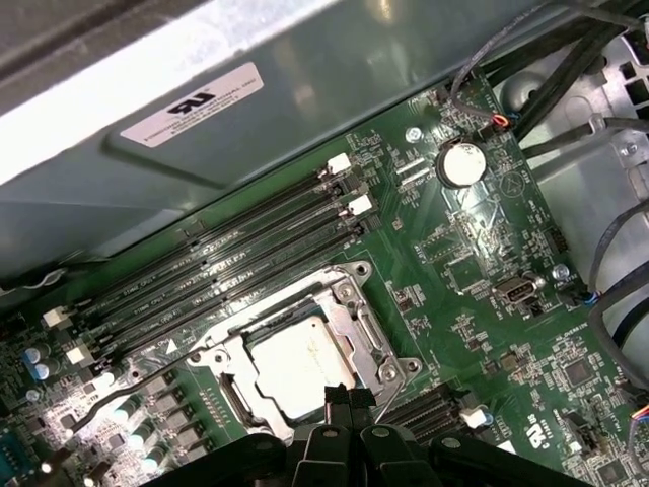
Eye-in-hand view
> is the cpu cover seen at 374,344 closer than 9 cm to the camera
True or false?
False.
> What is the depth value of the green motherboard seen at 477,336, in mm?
203 mm or so.
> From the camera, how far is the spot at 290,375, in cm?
Its depth is about 19.5 cm.
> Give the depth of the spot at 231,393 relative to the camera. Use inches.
Roughly 7.9 in.
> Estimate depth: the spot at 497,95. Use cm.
I'd say 20.9 cm.
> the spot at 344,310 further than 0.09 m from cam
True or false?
True.
